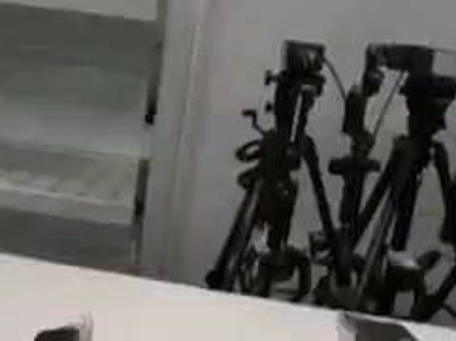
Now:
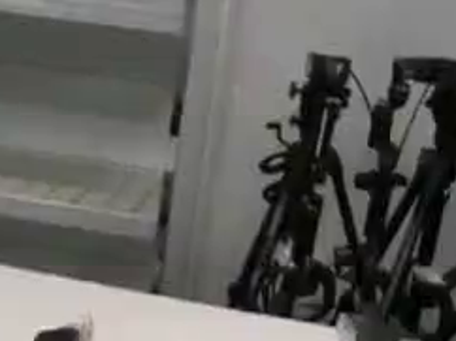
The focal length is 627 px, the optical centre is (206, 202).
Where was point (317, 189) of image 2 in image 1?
[292, 175]
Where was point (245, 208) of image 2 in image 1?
[221, 194]
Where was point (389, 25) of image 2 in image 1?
[363, 13]
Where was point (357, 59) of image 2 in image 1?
[330, 46]
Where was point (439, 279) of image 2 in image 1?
[413, 264]
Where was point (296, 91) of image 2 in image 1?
[271, 79]
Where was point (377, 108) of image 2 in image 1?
[351, 95]
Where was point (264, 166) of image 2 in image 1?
[241, 154]
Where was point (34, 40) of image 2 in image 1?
[10, 29]
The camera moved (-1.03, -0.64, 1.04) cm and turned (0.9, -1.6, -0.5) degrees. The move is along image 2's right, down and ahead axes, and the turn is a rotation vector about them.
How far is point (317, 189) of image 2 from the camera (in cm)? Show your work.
Match in image 1: (292, 175)
Lens distortion: small
With the camera's turn undone = (292, 175) rotated by (-0.9, 1.6, 0.5) degrees = (310, 186)
Disparity in x = 310 - 317 = -7 px, too small to triangulate
Depth by eye: about 112.0 cm
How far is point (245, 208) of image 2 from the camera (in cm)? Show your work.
Match in image 1: (221, 194)
Lens distortion: small
With the camera's turn undone = (221, 194) rotated by (-0.9, 1.6, 0.5) degrees = (239, 204)
Disparity in x = 239 - 245 = -6 px, too small to triangulate
Depth by eye: about 162.7 cm
